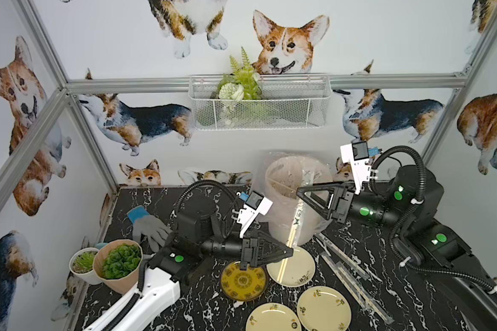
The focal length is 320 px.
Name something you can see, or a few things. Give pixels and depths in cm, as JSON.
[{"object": "white pot green plant", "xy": [81, 260], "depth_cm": 90.9}, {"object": "artificial fern with flower", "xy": [240, 96], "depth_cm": 83.0}]
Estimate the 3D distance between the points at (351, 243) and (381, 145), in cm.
36.9
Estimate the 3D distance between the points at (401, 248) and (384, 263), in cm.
55.4
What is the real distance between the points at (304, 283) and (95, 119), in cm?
85.7
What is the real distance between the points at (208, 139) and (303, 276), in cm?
58.3
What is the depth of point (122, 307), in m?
0.477
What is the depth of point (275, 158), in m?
0.981
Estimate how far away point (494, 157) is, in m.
0.890
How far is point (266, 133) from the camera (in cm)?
111.9
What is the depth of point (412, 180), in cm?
48.6
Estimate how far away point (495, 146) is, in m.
0.882
